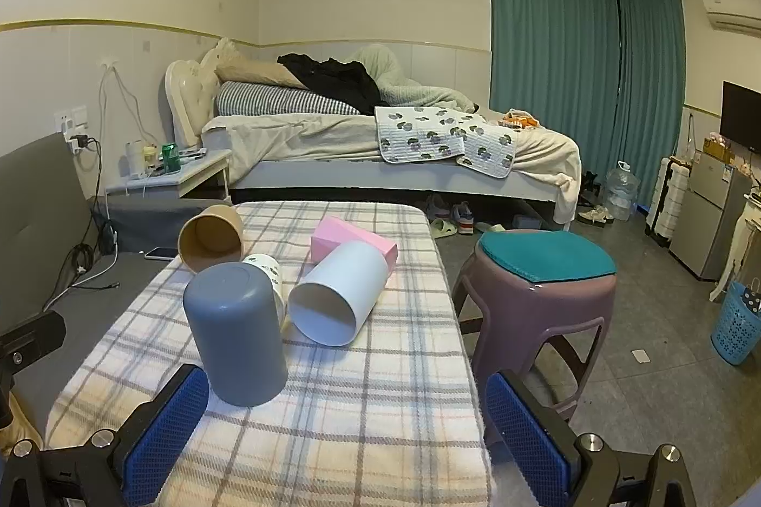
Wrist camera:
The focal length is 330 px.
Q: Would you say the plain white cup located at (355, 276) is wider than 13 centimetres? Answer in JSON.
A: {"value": false}
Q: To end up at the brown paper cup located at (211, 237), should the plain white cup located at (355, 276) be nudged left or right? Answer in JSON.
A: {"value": "left"}
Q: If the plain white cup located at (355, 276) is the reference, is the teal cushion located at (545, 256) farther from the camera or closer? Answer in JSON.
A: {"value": "farther"}
